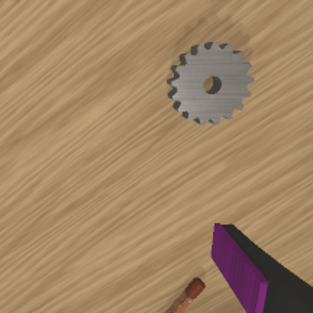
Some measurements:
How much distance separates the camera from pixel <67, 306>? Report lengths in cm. Approx. 23.1 centimetres.
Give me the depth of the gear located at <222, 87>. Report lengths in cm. Approx. 19.6 centimetres.
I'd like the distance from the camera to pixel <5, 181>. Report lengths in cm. Approx. 19.9 centimetres.
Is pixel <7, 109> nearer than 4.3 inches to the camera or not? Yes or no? No.
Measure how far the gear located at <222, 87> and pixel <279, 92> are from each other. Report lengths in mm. Approx. 39 millimetres.
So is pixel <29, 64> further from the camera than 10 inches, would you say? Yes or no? No.
